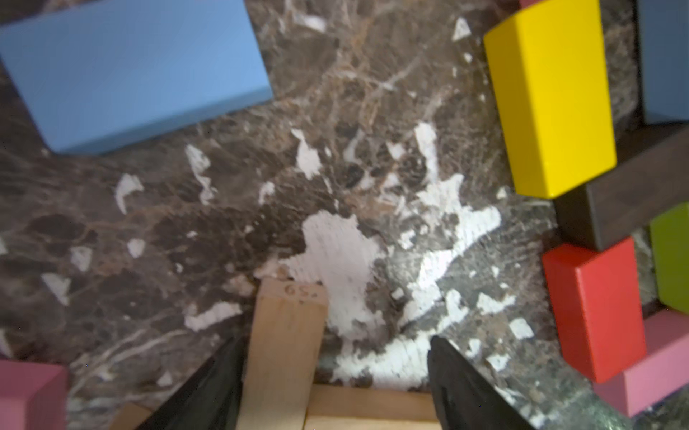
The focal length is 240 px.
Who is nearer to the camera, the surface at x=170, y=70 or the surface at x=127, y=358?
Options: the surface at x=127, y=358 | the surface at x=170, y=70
the surface at x=170, y=70
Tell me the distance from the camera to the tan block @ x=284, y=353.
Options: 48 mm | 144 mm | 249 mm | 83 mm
83 mm
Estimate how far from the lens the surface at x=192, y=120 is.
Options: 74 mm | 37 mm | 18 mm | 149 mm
74 mm
